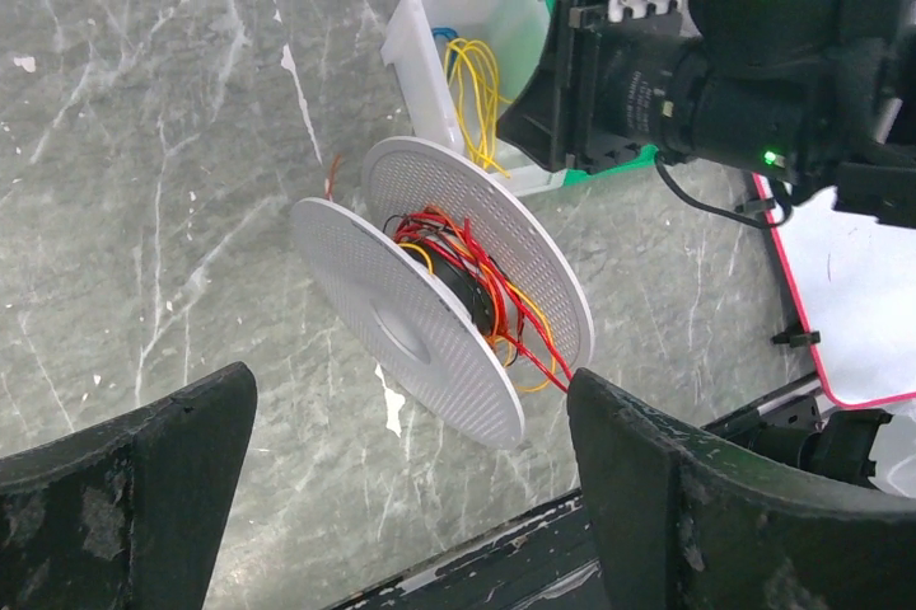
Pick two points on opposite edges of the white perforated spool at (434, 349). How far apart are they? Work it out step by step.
Actual size ≈ 18.5 cm
Opposite edges: (302, 201), (518, 443)
Size in pixels = sqrt((518 - 302)^2 + (443 - 201)^2) = 324 px
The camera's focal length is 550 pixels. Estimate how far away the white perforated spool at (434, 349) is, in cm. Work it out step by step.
Distance = focal length * actual size / size in pixels = 550 * 18.5 / 324 = 31.4 cm
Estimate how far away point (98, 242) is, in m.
0.38
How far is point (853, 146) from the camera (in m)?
0.22
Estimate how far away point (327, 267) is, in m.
0.36
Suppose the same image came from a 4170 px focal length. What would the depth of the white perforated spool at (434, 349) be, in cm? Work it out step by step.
Distance = focal length * actual size / size in pixels = 4170 * 18.5 / 324 = 238.1 cm
